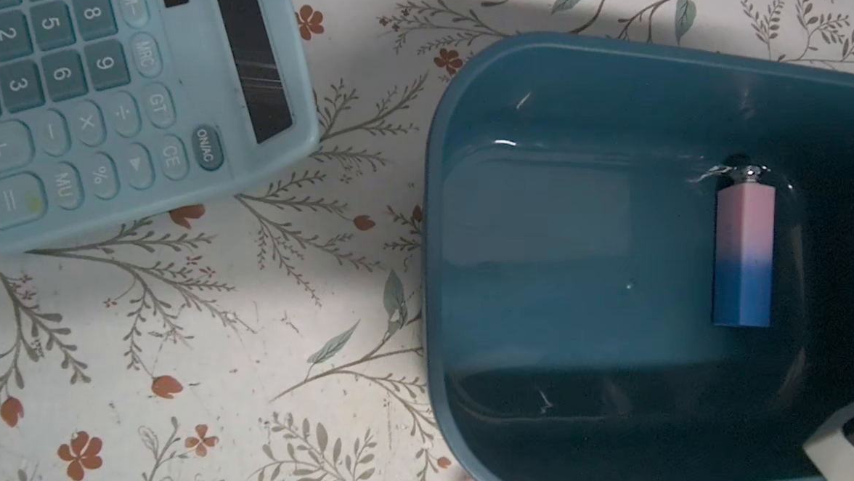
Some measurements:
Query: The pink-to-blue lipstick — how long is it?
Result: 8.8 cm
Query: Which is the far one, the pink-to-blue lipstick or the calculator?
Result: the pink-to-blue lipstick
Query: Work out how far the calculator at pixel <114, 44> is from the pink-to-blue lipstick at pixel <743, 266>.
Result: 30.9 cm
